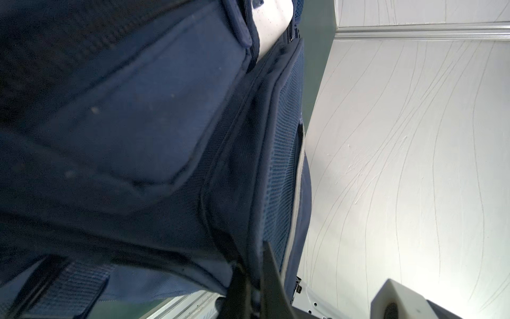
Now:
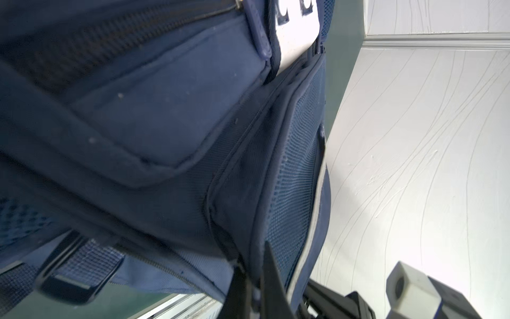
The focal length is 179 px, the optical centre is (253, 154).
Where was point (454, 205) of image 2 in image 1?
[422, 185]
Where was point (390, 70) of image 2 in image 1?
[361, 61]
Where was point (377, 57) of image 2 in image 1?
[349, 49]
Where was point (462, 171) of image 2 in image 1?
[428, 153]
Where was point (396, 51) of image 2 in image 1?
[366, 43]
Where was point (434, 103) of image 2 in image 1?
[402, 91]
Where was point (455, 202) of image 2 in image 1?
[423, 182]
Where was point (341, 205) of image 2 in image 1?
[323, 195]
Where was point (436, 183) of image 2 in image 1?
[406, 166]
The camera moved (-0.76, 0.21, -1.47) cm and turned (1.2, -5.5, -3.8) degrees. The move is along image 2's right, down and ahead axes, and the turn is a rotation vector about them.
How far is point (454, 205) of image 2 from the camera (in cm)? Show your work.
In image 1: (422, 185)
Lens distortion: small
Corrected for the turn = (422, 185) rotated by (-1.2, 5.5, 3.8) degrees = (456, 205)
Parallax in x = 456 - 454 = 2 px, too small to triangulate
Depth ~ 51.8 cm
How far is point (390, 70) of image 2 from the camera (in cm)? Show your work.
In image 1: (361, 61)
Lens distortion: small, but non-square pixels can throw off triangulation
Depth ~ 65.1 cm
